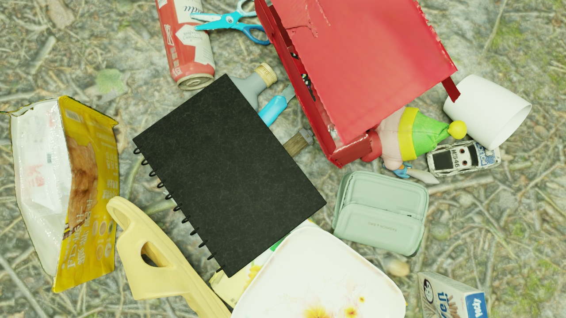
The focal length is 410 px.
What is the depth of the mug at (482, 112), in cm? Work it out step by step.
Edges: (456, 85), (515, 130)
Real size ≈ 11.0 cm
Size in the image = sqrt((515 - 456)^2 + (130 - 85)^2) = 74 px
Distance = focal length * real size / size in the image = 410 * 11.0 / 74 = 60.9 cm
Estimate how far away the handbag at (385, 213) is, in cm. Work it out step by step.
Edges: (336, 200), (424, 223)
Real size ≈ 13.1 cm
Size in the image = sqrt((424 - 336)^2 + (223 - 200)^2) = 91 px
Distance = focal length * real size / size in the image = 410 * 13.1 / 91 = 59.0 cm
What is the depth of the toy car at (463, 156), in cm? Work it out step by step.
Edges: (427, 163), (499, 151)
Real size ≈ 11.0 cm
Size in the image = sqrt((499 - 427)^2 + (163 - 151)^2) = 73 px
Distance = focal length * real size / size in the image = 410 * 11.0 / 73 = 61.8 cm
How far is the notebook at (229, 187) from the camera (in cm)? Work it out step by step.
Edges: (172, 110), (274, 244)
Real size ≈ 22.8 cm
Size in the image = sqrt((274 - 172)^2 + (244 - 110)^2) = 168 px
Distance = focal length * real size / size in the image = 410 * 22.8 / 168 = 55.6 cm
